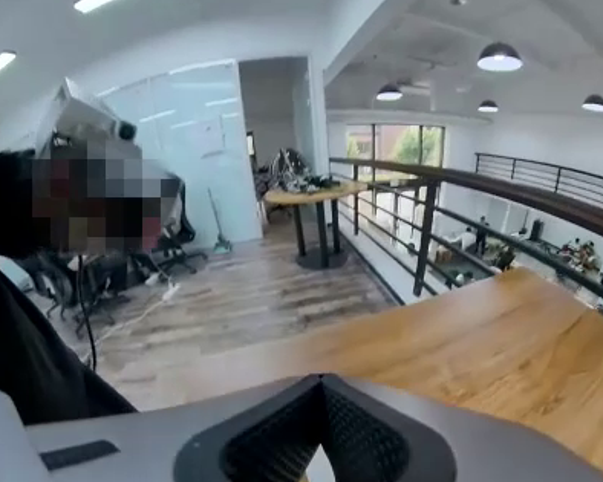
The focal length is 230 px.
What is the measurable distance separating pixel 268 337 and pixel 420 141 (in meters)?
5.925

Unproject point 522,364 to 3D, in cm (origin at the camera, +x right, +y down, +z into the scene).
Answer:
(34.0, 18.4, 23.6)

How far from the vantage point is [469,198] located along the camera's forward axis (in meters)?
4.656

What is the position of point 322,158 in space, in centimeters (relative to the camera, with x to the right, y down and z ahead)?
(22.4, -93.6, 256.4)

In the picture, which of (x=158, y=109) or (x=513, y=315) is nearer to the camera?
(x=513, y=315)

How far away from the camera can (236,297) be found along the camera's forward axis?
65.36 inches

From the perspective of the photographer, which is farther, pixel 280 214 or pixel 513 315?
pixel 280 214

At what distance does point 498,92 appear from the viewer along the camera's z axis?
11.641 ft

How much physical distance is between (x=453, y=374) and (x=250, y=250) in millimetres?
2322

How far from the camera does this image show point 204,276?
2.049m

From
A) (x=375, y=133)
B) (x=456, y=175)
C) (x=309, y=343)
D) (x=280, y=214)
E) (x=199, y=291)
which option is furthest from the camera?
(x=375, y=133)

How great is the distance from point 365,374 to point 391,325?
0.391 feet

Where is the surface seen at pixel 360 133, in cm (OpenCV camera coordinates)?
(129.1, -243.8, 494.9)

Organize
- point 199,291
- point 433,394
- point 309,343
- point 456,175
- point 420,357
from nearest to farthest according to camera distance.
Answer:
1. point 433,394
2. point 420,357
3. point 309,343
4. point 456,175
5. point 199,291

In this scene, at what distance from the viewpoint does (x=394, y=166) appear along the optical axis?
141.2 centimetres

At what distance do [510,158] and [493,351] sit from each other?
235.61 inches

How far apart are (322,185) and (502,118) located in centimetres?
535.3

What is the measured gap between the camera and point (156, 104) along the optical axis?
83.10 inches

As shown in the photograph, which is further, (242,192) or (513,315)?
(242,192)

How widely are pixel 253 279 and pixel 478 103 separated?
5613 mm

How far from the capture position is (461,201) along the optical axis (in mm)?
4721

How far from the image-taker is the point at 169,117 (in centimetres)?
218.2

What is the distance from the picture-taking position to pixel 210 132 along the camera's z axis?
2316 millimetres
